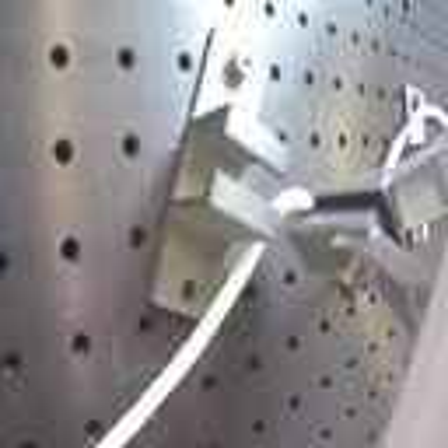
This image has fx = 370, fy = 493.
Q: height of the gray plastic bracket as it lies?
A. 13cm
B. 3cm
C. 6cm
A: B
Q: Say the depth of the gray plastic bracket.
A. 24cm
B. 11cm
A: B
